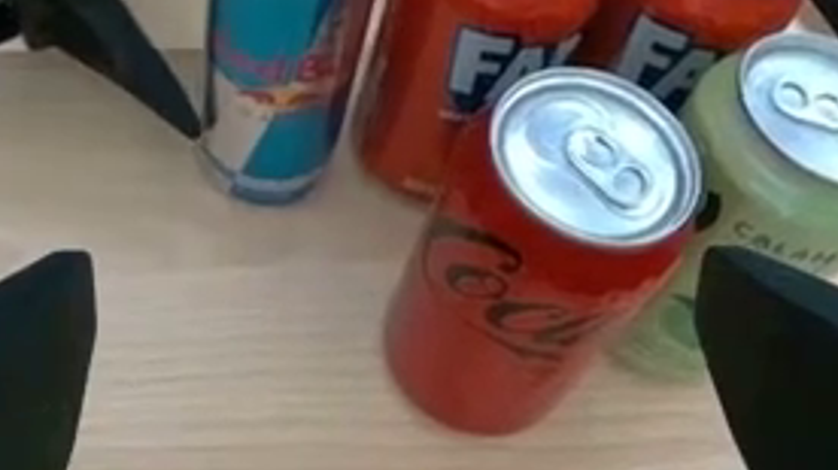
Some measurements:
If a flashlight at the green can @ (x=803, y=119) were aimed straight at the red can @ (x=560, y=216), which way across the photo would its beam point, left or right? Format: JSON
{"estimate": "left"}
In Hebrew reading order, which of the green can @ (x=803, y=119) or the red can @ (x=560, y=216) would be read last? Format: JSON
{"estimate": "the red can"}
